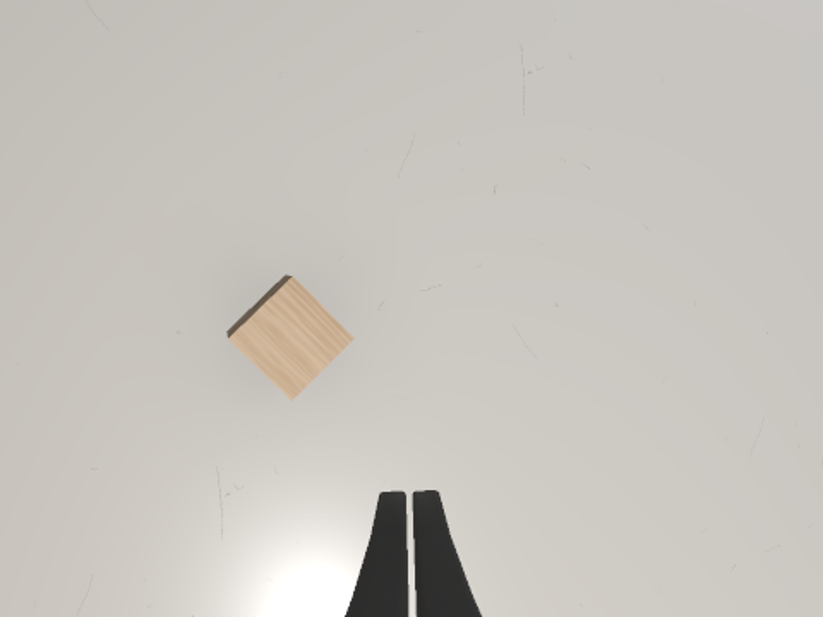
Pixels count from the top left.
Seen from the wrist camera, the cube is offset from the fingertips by 0.033 m to the left.
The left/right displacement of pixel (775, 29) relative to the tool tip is 0.138 m to the right.
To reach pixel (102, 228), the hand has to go left.
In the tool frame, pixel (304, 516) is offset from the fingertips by 0.032 m to the left, 0.076 m down and 0.095 m forward.
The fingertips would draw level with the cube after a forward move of 0.090 m.
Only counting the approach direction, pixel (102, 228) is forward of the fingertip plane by 0.112 m.
